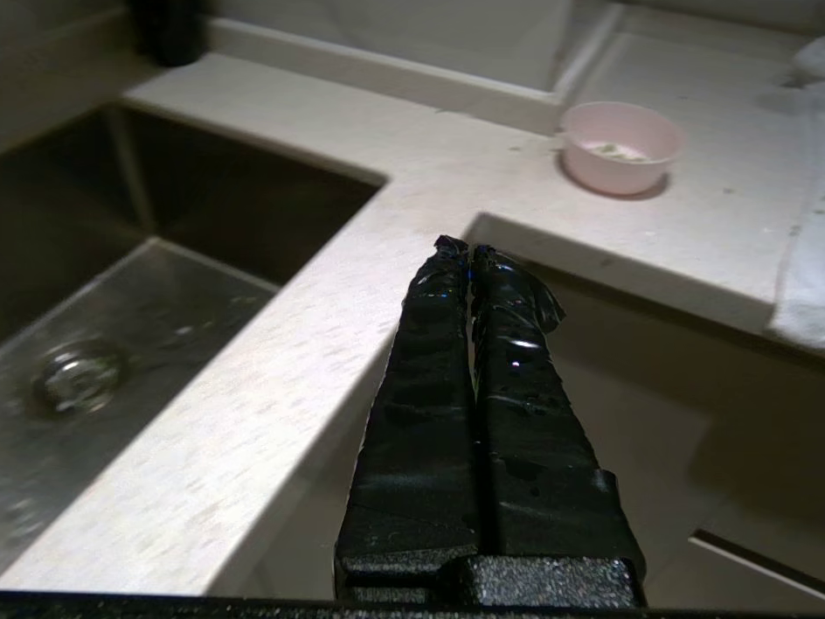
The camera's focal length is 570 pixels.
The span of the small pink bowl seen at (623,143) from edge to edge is 120 mm.
